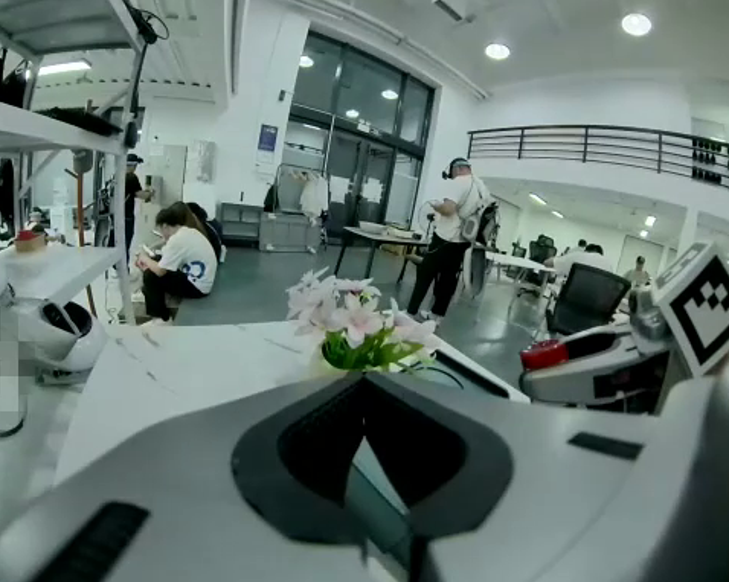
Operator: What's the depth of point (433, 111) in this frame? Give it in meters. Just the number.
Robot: 4.503
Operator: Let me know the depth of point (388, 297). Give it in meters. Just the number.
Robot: 2.790
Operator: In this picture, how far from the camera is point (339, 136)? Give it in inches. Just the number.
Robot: 160.0
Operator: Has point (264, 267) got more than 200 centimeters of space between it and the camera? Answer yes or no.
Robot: Yes
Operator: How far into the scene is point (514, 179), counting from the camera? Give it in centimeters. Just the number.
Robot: 438.0
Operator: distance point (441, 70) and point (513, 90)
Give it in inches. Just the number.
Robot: 75.3
